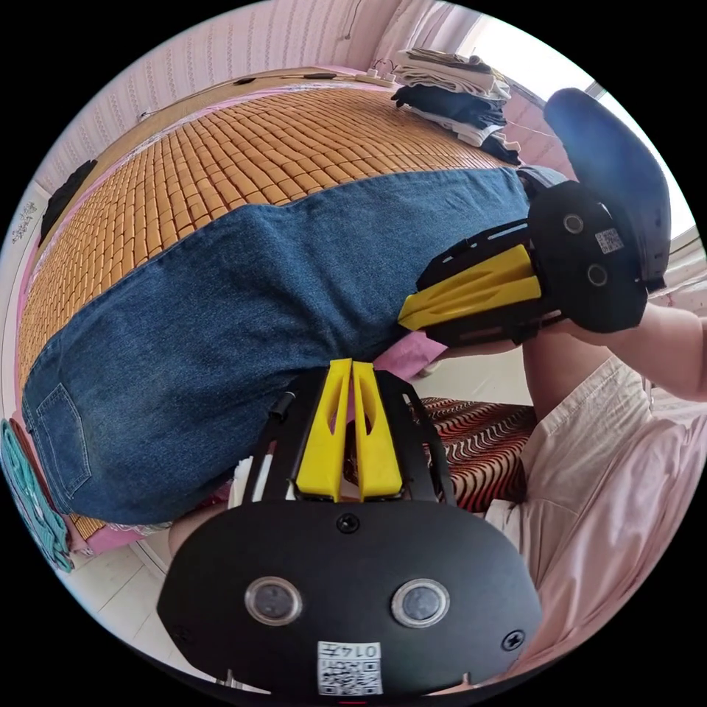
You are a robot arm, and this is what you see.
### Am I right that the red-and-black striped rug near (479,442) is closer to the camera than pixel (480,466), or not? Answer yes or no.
No

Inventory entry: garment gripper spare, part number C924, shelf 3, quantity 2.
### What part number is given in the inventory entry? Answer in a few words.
Part number C924

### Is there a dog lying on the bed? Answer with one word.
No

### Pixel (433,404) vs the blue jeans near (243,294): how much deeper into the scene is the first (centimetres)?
45.3 cm

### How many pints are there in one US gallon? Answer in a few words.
Eight pints

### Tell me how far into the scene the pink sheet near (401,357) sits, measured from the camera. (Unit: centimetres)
26.3 cm

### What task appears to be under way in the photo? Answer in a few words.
Folding clothes on a bed

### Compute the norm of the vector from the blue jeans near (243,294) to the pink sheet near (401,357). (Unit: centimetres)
20.3 cm

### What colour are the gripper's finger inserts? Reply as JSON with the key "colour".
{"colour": "yellow"}

